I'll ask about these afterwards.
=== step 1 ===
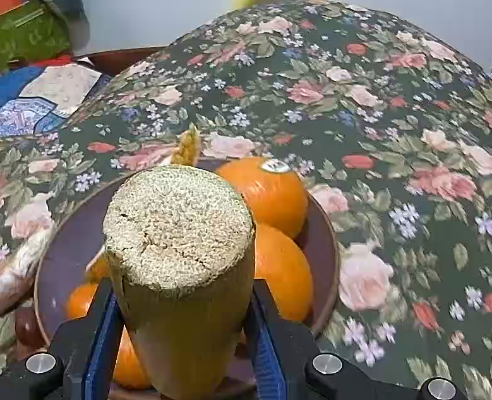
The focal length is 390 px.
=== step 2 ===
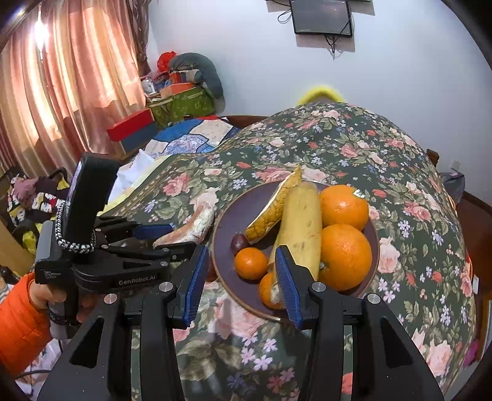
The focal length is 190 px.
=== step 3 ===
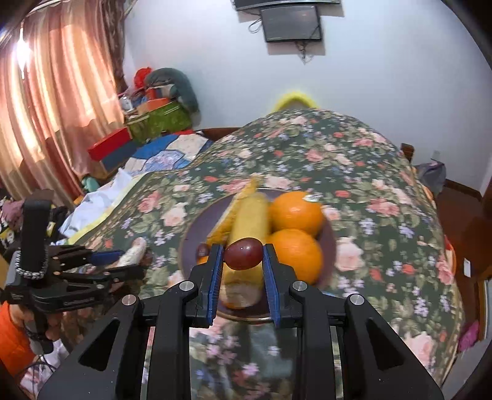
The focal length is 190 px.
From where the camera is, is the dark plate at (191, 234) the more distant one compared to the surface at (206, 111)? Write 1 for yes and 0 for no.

0

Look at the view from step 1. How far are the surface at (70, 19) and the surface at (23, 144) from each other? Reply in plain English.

Going straight from the surface at (70, 19) to the surface at (23, 144) covers 143.1 cm.

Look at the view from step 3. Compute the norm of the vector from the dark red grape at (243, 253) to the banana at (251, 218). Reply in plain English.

Going straight from the dark red grape at (243, 253) to the banana at (251, 218) covers 6.5 cm.

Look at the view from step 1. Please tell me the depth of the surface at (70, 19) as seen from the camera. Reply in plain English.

From the lens, the surface at (70, 19) is about 148.2 cm away.

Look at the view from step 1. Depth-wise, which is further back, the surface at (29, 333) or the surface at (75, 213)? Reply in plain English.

Measured from the camera, the farther of the surface at (29, 333) and the surface at (75, 213) is the surface at (75, 213).

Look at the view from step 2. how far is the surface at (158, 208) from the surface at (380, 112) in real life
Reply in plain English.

Straight-line distance, the surface at (380, 112) to the surface at (158, 208): 146.4 cm.

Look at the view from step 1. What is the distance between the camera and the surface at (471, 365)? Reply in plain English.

The distance between the lens and the surface at (471, 365) is 18.6 cm.

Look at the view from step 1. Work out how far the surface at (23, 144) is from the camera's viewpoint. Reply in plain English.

As far as I can tell, the surface at (23, 144) is 37.7 cm from the camera.

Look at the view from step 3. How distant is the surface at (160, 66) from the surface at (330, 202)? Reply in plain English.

The vector from the surface at (330, 202) to the surface at (160, 66) has a length of 198.2 cm.

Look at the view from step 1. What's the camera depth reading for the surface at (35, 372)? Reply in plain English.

Along the camera's viewing axis, the surface at (35, 372) is 6.7 cm out.

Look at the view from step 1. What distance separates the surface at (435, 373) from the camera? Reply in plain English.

From where the picture was taken, the surface at (435, 373) is about 18.1 cm away.

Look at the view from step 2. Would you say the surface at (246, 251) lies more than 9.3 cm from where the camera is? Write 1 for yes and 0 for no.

1

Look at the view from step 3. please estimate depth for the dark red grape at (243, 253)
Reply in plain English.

Relative to the camera, the dark red grape at (243, 253) sits at a depth of 11.3 cm.

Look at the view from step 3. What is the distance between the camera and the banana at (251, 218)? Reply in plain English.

The camera depth at the banana at (251, 218) is 17.6 cm.

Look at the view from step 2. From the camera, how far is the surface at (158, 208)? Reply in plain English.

The surface at (158, 208) sits 28.0 cm from the camera.

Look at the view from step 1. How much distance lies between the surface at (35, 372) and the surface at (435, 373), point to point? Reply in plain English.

The straight-line distance between the surface at (35, 372) and the surface at (435, 373) is 19.6 cm.

